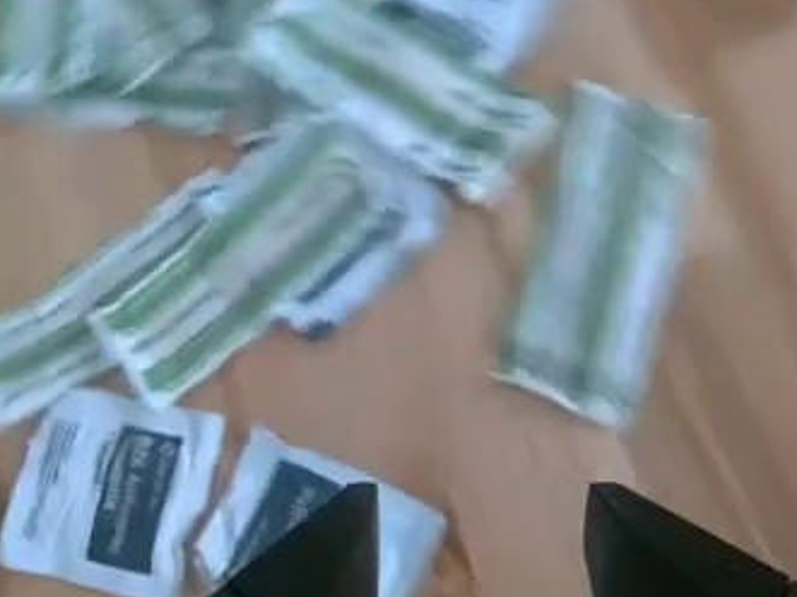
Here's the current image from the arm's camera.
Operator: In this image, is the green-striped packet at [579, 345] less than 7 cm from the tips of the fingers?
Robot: no
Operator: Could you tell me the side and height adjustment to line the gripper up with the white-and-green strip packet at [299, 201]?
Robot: 4.3 cm left / 2.6 cm up
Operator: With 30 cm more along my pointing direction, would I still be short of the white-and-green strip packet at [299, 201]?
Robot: no
